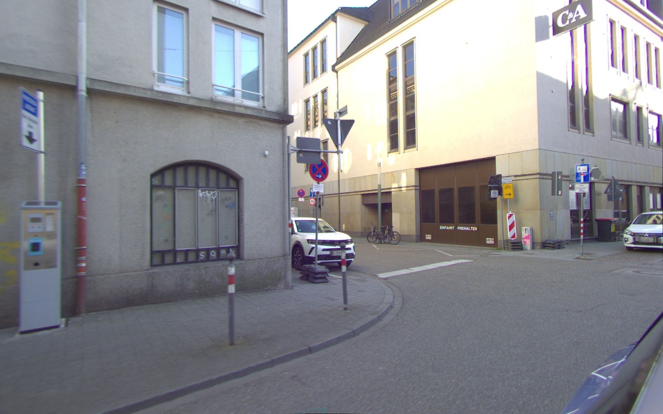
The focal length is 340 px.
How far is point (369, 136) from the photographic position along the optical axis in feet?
75.0

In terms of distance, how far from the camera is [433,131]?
18464 millimetres

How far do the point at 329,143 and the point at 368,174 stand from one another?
533 centimetres

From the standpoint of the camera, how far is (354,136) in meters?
24.2

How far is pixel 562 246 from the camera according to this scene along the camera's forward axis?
540 inches

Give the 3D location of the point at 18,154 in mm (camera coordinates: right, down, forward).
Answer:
(-4437, -677, 4925)

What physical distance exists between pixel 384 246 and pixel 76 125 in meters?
13.5

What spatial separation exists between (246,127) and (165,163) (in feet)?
5.68

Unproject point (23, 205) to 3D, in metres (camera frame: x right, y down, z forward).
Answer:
(-4.28, 0.04, 4.85)

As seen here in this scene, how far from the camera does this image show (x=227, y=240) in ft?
22.8

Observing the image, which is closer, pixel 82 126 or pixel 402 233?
pixel 82 126

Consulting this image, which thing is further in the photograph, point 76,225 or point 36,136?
point 76,225

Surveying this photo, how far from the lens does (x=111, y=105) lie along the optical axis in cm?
564

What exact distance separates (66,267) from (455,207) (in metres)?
16.4

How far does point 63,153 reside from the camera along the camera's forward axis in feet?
17.2

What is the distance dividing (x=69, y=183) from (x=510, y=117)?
15.8m

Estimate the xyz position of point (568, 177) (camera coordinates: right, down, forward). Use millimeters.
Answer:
(10541, -1096, 14975)

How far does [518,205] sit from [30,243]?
15851 millimetres

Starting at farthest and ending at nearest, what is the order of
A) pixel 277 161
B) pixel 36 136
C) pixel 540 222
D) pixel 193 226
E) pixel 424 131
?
pixel 424 131, pixel 540 222, pixel 277 161, pixel 193 226, pixel 36 136

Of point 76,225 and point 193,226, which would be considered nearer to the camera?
point 76,225

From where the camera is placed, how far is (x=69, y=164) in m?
5.28

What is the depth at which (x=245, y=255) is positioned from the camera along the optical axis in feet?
22.7

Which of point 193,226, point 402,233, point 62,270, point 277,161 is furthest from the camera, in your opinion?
point 402,233
